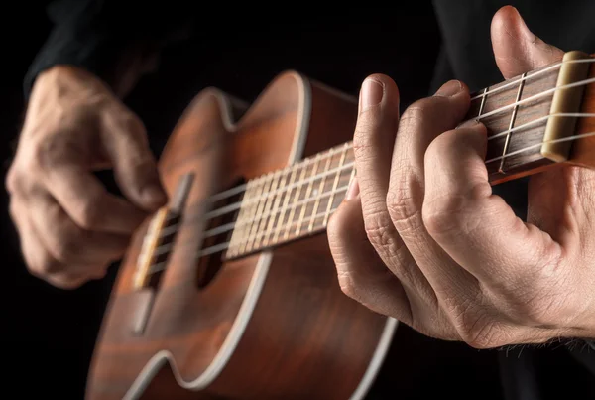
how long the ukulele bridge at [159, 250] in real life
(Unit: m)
Around 0.085 m
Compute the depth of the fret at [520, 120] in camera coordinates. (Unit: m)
Around 0.298 m
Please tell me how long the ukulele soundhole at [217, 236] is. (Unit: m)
Around 0.055 m
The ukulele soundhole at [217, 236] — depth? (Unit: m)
Around 0.463 m
